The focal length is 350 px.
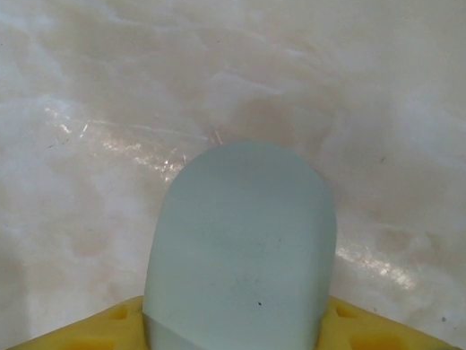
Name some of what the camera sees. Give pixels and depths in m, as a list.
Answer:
- mint-green case [241,252]: 0.079 m
- marbled counter [45,100]: 0.106 m

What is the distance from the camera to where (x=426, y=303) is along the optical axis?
101mm

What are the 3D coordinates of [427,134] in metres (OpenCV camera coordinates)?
(0.055, -0.012, 0.102)

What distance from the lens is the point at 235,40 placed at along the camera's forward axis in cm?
10.5

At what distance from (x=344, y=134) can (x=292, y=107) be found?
17 mm

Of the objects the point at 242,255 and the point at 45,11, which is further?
the point at 45,11

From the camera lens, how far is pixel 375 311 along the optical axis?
101 millimetres

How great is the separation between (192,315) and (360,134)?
0.068 metres

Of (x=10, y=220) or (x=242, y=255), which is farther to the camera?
(x=10, y=220)

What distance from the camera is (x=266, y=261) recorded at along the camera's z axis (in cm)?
7.8

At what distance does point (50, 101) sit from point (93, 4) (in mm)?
32

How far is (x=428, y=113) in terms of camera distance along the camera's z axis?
0.335 ft

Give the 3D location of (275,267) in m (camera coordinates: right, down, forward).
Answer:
(0.009, 0.021, 0.078)

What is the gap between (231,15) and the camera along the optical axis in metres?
0.105

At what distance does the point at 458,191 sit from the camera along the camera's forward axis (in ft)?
0.332

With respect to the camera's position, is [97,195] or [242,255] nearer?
[242,255]

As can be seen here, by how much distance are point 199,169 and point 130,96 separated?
1.51 inches

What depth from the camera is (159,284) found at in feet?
0.260
